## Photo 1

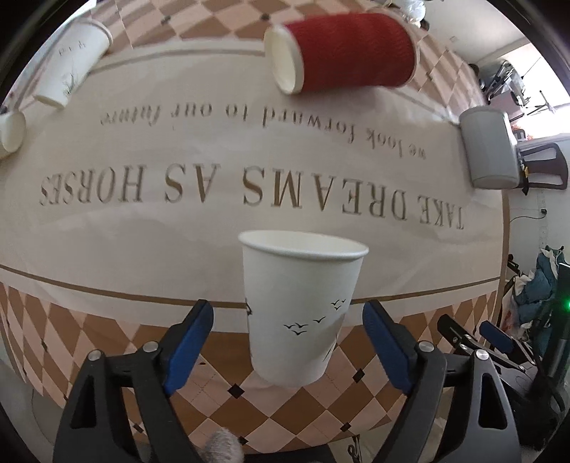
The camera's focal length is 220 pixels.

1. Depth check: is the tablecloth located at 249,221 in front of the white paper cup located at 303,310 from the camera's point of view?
no
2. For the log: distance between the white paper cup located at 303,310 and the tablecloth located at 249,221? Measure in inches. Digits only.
3.2
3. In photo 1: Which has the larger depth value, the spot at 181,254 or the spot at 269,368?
spot at 181,254
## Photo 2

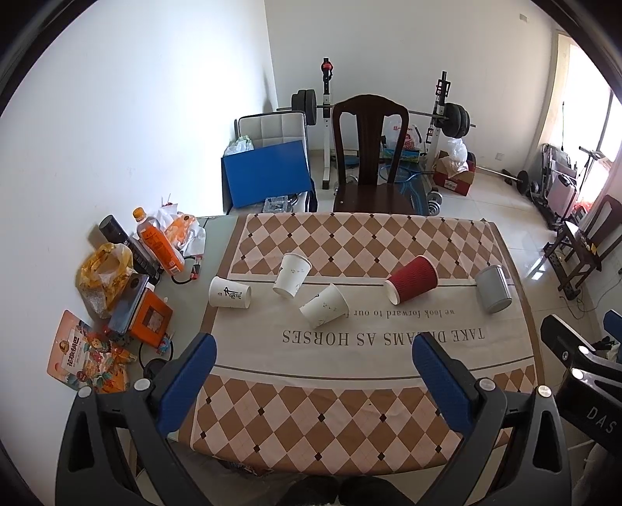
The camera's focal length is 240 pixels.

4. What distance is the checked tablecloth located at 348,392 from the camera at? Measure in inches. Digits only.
16.5
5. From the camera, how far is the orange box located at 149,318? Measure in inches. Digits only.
18.0
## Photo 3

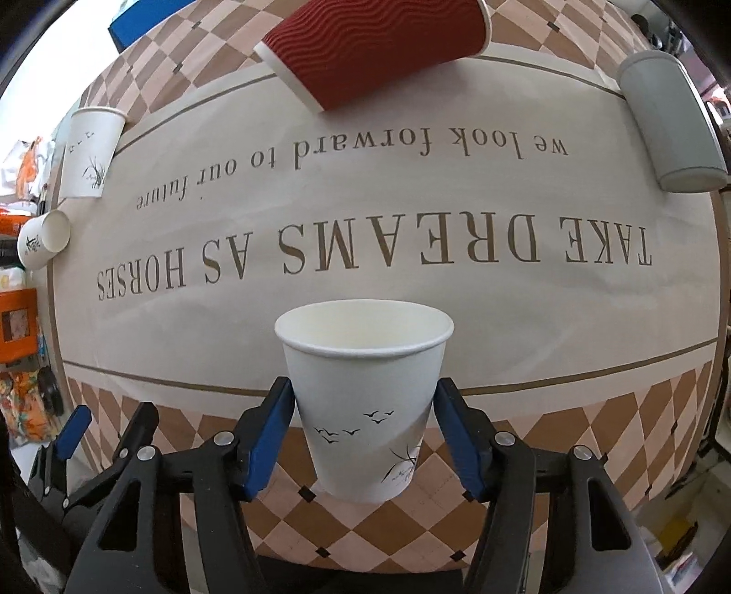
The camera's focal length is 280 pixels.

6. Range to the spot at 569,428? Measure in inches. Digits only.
5.7
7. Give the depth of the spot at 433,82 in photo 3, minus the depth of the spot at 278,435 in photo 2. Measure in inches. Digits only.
-9.4
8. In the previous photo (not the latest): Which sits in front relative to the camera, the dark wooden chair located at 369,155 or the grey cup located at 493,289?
grey cup
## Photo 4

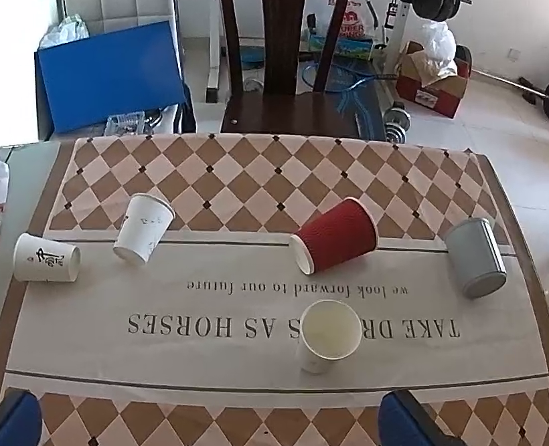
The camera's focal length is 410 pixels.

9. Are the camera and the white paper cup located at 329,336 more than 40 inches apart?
no
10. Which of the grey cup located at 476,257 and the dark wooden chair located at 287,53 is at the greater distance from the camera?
dark wooden chair
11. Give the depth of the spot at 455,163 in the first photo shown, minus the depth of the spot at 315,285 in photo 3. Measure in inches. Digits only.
2.0
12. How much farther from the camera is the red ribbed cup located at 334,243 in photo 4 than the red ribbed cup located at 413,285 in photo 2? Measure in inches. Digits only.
3.0
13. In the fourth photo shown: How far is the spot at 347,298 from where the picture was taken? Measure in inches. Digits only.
22.8
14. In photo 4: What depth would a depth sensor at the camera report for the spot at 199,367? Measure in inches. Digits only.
19.4
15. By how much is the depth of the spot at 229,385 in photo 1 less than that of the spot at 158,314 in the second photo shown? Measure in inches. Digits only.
13.2
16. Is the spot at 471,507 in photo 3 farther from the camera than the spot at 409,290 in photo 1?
no
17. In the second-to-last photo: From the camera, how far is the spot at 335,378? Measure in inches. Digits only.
3.3
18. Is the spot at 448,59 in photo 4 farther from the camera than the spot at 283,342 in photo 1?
yes
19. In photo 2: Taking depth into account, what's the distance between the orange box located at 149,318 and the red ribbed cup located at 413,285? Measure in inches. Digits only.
23.9
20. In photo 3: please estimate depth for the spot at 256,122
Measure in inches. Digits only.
5.9
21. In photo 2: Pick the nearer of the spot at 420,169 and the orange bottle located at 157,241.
orange bottle located at 157,241
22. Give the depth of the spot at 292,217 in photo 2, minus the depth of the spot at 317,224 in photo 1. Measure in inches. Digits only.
21.9
